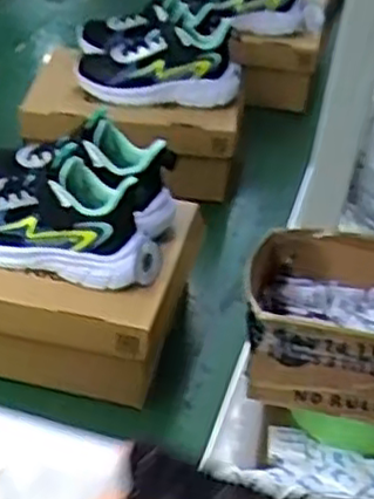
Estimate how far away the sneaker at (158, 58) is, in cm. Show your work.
Edge pixels: (76, 78), (237, 65)
Actual size parallel to the image plane: about 23.5 cm
Size in the image = sqrt((237 - 76)^2 + (78 - 65)^2) = 162 px
Focal length: about 780 px
Distance = focal length * actual size / size in the image = 780 * 23.5 / 162 = 113.1 cm
